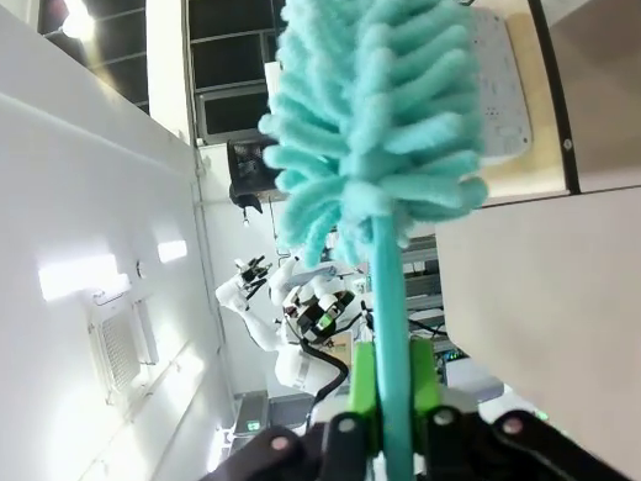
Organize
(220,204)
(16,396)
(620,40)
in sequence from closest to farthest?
(620,40)
(16,396)
(220,204)

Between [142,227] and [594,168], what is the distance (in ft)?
12.834

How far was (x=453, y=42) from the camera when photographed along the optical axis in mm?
127

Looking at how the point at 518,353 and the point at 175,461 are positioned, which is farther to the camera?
the point at 175,461

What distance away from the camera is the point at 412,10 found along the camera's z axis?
0.131m

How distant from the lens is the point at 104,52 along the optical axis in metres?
4.733

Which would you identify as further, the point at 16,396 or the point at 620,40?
the point at 16,396

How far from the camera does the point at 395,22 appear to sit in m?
0.132

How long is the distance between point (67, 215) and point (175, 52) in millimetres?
3190

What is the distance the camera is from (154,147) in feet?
14.725

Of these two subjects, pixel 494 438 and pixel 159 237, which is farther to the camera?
pixel 159 237

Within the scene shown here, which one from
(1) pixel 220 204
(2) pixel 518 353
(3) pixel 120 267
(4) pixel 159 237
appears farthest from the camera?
(1) pixel 220 204

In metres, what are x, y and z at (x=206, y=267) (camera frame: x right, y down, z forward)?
(-1.529, 0.353, 5.867)

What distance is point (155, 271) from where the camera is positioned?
4051 mm

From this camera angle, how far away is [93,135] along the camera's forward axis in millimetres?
3029

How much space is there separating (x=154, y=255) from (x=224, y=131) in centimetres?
234.7

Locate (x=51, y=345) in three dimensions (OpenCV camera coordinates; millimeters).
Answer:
(-1500, 580, 2136)

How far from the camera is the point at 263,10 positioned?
5157mm

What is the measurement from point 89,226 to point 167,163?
213.2 cm

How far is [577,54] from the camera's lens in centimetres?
43.1

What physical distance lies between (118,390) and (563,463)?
3.289 meters

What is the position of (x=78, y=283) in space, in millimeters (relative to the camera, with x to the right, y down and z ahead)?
(-1553, 269, 2581)

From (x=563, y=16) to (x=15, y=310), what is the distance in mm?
2406
